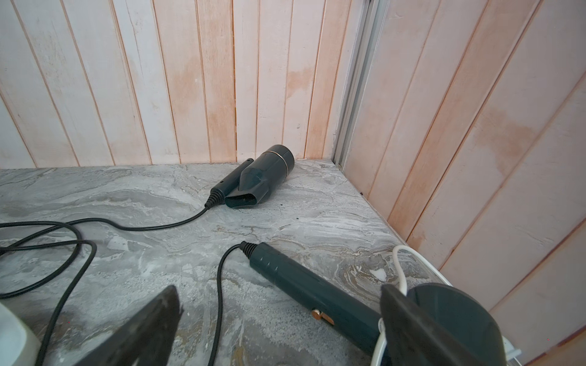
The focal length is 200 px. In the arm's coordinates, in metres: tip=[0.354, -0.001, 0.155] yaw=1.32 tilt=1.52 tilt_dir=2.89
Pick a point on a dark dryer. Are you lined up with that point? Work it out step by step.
Dark dryer: at (460, 319)
Going straight down, the gripper lands: below the image
Error right in the image ~ 0.159 m
Error up in the image ~ 0.042 m
Image right, in the arm's axes = (cos(yaw), sin(yaw)) = (cos(1.32), sin(1.32)) = (0.248, 0.969)
Image up, in the arm's axes = (-sin(yaw), cos(yaw)) = (-0.969, 0.248)
Move = error right * image right + error up * image up = 0.159 * (0.248, 0.969) + 0.042 * (-0.969, 0.248) = (-0.001, 0.164) m
Goal = tip + move = (0.354, -0.001) + (-0.001, 0.164) = (0.353, 0.163) m
Length of the move = sqrt((-0.001)**2 + 0.164**2) = 0.164 m
Lined up (within 0.02 m)? 0.164 >= 0.02, so no
